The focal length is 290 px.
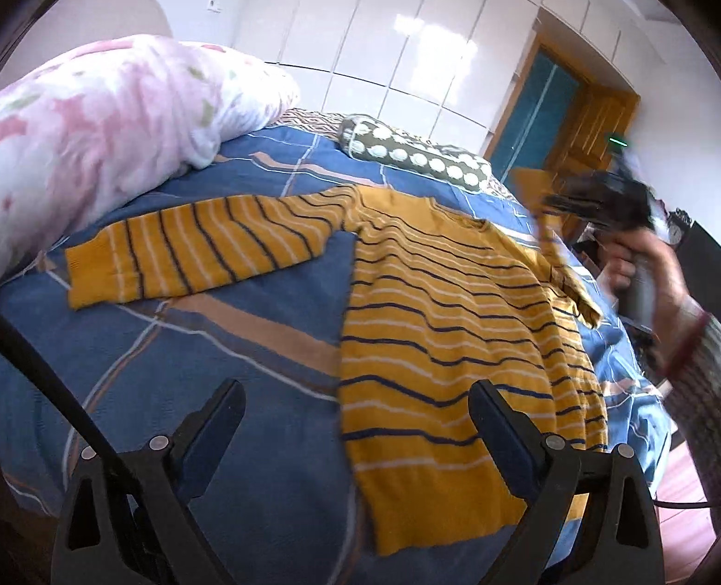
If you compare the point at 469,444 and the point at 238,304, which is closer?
the point at 469,444

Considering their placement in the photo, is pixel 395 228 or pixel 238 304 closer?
pixel 238 304

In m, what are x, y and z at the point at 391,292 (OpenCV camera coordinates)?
(0.029, 0.000, 0.275)

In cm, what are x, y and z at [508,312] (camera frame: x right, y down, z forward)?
(18.5, 2.3, 32.3)

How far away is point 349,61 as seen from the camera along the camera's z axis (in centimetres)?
152.1

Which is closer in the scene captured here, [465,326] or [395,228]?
[465,326]

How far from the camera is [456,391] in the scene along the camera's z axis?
0.214 meters

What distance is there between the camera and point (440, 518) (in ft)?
0.427

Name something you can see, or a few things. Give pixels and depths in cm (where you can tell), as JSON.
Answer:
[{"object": "pink floral duvet", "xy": [96, 135]}, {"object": "yellow sweater", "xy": [434, 325], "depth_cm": 26.5}, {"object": "blue bedspread", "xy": [184, 362], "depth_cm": 16.4}]

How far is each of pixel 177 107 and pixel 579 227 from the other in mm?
2844

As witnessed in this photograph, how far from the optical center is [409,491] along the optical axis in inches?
5.59

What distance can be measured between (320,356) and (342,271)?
0.109m

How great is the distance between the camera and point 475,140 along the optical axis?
1948 millimetres

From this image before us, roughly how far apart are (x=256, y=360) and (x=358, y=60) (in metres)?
2.148

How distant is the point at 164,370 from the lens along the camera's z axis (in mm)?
153

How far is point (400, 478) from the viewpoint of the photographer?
14.8 cm

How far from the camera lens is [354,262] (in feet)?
1.020

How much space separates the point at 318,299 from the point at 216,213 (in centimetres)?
16.1
